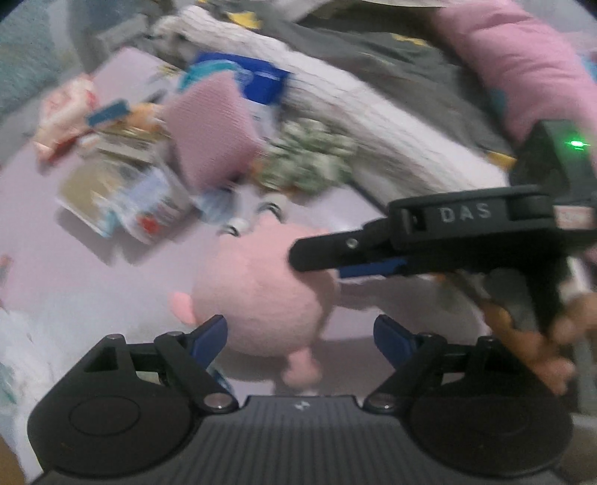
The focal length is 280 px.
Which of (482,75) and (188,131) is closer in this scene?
(188,131)

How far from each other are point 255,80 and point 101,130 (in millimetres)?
200

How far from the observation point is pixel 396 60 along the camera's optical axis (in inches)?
13.32

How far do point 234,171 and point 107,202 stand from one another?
0.126m

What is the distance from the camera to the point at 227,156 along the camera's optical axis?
23.2 centimetres

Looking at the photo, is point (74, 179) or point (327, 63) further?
point (327, 63)

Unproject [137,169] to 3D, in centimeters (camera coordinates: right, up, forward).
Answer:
(-15.4, 8.1, 22.3)

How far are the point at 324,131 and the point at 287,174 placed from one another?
0.203 feet

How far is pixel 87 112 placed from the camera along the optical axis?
27.3 cm

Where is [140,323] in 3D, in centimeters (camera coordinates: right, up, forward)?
(-13.9, -5.9, 20.9)

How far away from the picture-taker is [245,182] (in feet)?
0.869

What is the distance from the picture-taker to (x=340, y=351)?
210 mm

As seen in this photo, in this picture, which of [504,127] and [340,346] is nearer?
[340,346]

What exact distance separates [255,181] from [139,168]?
0.382 ft

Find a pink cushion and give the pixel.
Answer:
[522, 67]

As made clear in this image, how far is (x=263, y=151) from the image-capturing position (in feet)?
0.782

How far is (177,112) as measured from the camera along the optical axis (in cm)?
22.9

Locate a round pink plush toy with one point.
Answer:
(261, 294)

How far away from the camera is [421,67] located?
338 millimetres
